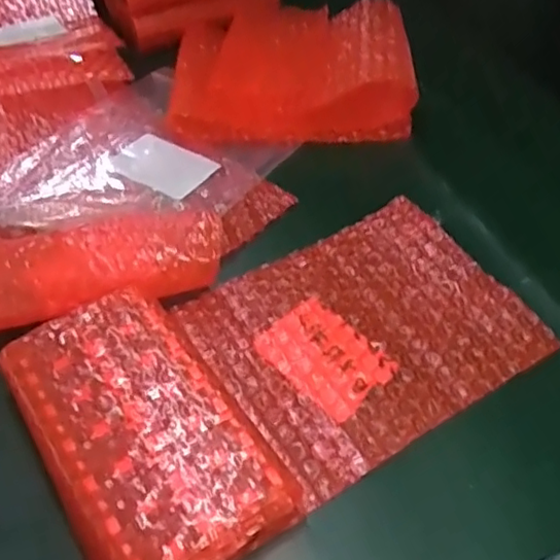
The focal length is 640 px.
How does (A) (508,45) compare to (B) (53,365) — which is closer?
(B) (53,365)

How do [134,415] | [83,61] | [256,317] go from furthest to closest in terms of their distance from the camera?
[83,61] → [256,317] → [134,415]

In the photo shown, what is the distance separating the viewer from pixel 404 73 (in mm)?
477

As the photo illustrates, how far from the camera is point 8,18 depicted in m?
0.621

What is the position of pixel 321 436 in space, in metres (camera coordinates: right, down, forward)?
(0.021, 0.080, 0.324)

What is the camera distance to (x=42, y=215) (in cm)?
41.7

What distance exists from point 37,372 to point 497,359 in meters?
0.243

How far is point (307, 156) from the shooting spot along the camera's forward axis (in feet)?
1.587

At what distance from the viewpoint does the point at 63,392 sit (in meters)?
0.310

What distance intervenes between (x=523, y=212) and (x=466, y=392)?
1.514 meters

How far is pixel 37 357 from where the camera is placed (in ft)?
1.063

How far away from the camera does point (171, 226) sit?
35.5 cm

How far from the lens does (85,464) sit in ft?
0.942

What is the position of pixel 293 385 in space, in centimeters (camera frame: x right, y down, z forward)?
(0.7, 5.6, 34.2)

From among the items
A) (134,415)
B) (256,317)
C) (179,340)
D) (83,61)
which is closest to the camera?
(134,415)

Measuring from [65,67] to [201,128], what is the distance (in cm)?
12.2

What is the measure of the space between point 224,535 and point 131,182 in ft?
0.846

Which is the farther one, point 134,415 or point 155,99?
point 155,99

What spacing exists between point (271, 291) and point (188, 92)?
199 mm

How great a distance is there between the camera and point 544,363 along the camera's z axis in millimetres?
349

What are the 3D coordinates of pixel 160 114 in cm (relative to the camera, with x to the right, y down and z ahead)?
(-9.4, -12.9, 49.9)

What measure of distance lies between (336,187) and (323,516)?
0.292 m

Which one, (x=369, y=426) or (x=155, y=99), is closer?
(x=369, y=426)
